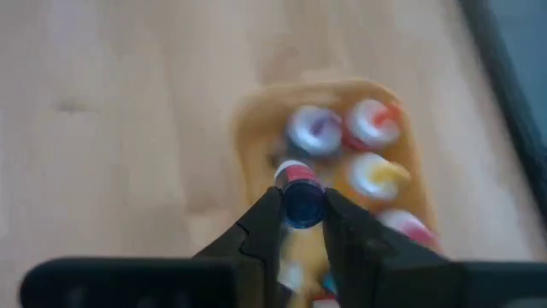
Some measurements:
Does the small bottle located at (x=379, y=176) need to move down or up in the image so that it reaches the tan tray located at (x=268, y=107)?
Answer:
Up
Which way, left or right, should the tan tray located at (x=268, y=107) be dragged across the image to reach the small bottle?
Answer:
Right
Estimate the width of the small bottle: is it below 65 millimetres? Yes or no?
Answer:
Yes
